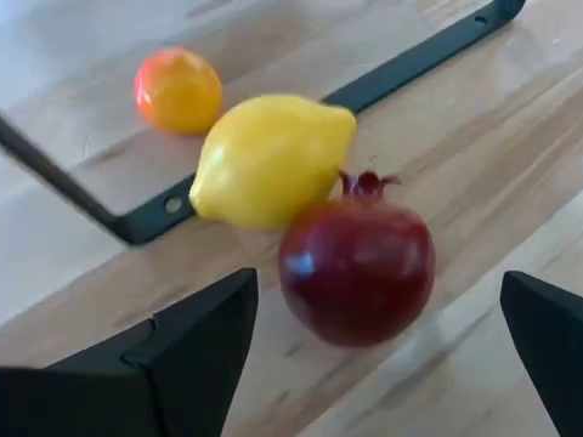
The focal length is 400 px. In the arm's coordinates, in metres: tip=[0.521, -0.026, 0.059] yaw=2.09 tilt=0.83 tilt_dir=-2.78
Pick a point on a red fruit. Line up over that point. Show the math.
Red fruit: pixel (357, 267)
Spot straight below the gripper: (378, 290)
Gap right in the image ≈ -0.006 m
Gap up in the image ≈ 0.006 m
Image right, in the arm's axes = (cos(yaw), sin(yaw)) = (cos(2.09), sin(2.09)) = (-0.496, 0.868)
Image up, in the arm's axes = (-sin(yaw), cos(yaw)) = (-0.868, -0.496)
Move = gap right × image right + gap up × image up = -0.006 × (-0.496, 0.868) + 0.006 × (-0.868, -0.496) = (-0.002, -0.008) m
New position = tip + move = (0.521, -0.026) + (-0.002, -0.008) = (0.519, -0.034) m
Distance to move = √((-0.002)² + (-0.008)²) = 0.008 m
Lined up before the move (within 0.02 m)? 0.008 < 0.02, so yes
